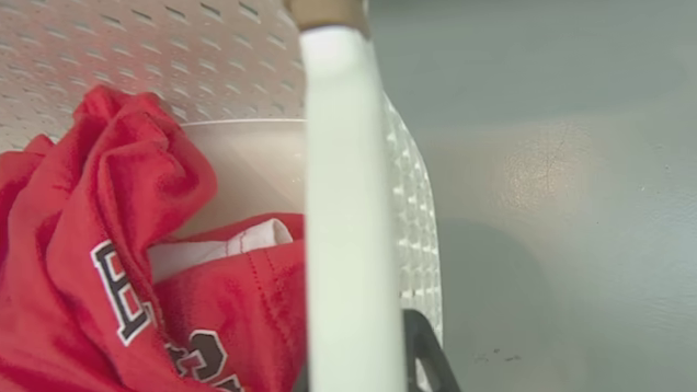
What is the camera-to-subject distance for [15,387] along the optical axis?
0.448 feet

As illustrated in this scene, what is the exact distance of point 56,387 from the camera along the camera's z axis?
5.40 inches

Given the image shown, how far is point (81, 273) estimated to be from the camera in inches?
5.71

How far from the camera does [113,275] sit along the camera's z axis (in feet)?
0.48

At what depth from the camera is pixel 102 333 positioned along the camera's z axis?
0.471ft
